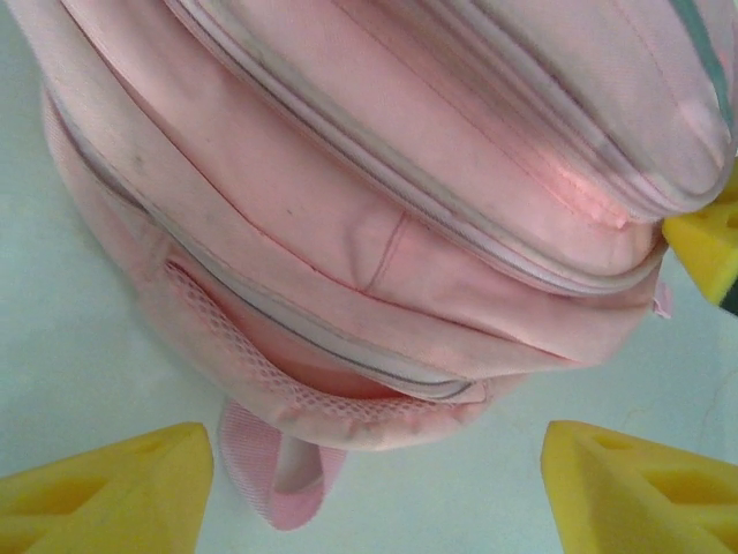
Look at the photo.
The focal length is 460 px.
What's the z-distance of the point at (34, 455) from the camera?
14.9 centimeters
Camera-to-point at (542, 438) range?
27.7 centimeters
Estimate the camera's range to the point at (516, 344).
16.7 centimeters
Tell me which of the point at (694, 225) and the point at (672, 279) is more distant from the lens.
the point at (672, 279)
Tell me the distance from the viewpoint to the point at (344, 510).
20.4 centimeters
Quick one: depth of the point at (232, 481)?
18.1 centimeters
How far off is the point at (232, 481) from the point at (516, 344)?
12.4 centimeters
